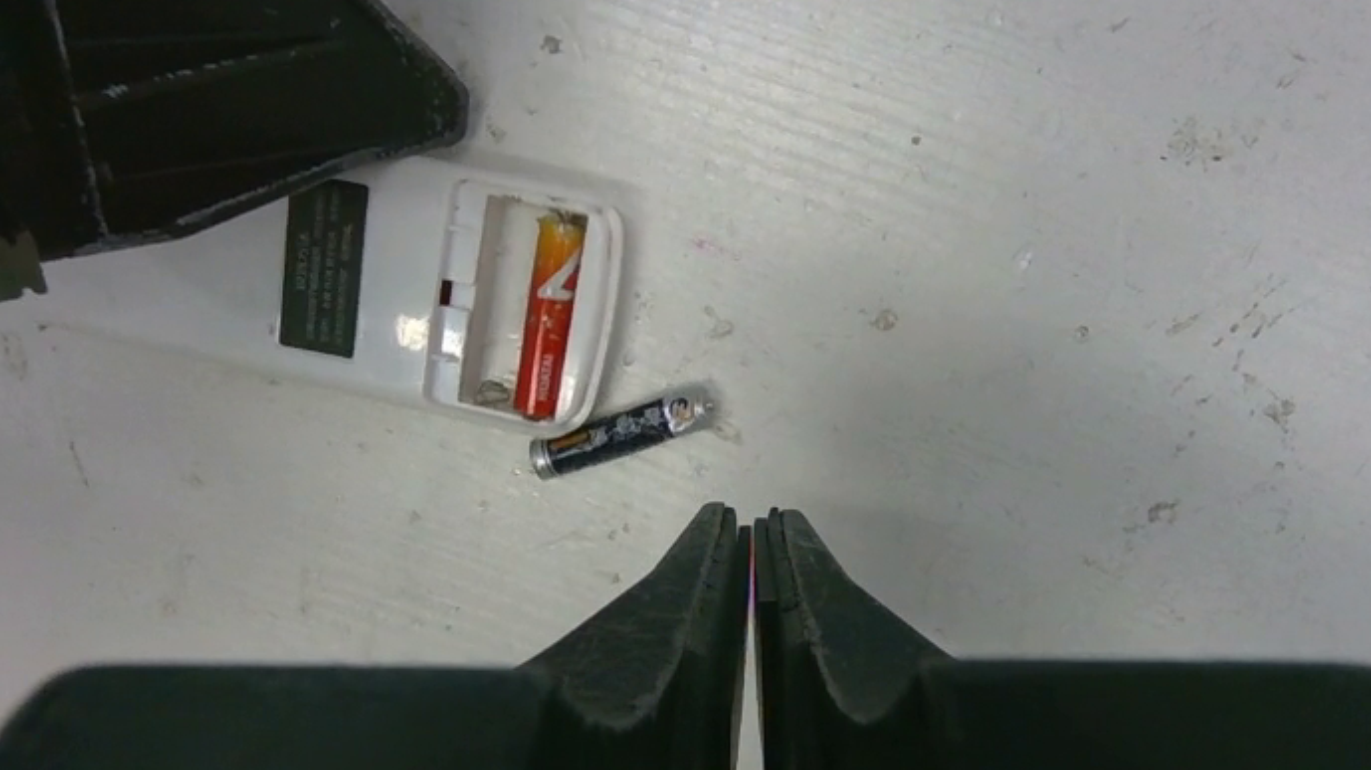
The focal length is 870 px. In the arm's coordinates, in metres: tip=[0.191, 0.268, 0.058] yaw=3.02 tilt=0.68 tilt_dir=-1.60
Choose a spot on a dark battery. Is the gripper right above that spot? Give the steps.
Dark battery: pixel (669, 416)
Where the gripper would land: (769, 448)
Error right in the image ≈ -0.021 m
Error up in the image ≈ 0.008 m
Image right, in the arm's axes = (cos(yaw), sin(yaw)) = (cos(3.02), sin(3.02)) = (-0.993, 0.121)
Image up, in the arm's axes = (-sin(yaw), cos(yaw)) = (-0.121, -0.993)
Move = error right × image right + error up × image up = -0.021 × (-0.993, 0.121) + 0.008 × (-0.121, -0.993) = (0.020, -0.010) m
Target = tip + move = (0.191, 0.268) + (0.020, -0.010) = (0.211, 0.258) m
Distance to move = √(0.020² + (-0.010)²) = 0.022 m
Lined up (within 0.02 m)? 0.022 ≥ 0.02, so no
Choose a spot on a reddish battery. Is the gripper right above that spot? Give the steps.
Reddish battery: pixel (558, 225)
Where the gripper would land: (769, 448)
Error right in the image ≈ -0.045 m
Error up in the image ≈ 0.051 m
Image right, in the arm's axes = (cos(yaw), sin(yaw)) = (cos(3.02), sin(3.02)) = (-0.993, 0.121)
Image up, in the arm's axes = (-sin(yaw), cos(yaw)) = (-0.121, -0.993)
Move = error right × image right + error up × image up = -0.045 × (-0.993, 0.121) + 0.051 × (-0.121, -0.993) = (0.039, -0.056) m
Target = tip + move = (0.191, 0.268) + (0.039, -0.056) = (0.230, 0.212) m
Distance to move = √(0.039² + (-0.056)²) = 0.068 m
Lined up (within 0.02 m)? 0.068 ≥ 0.02, so no
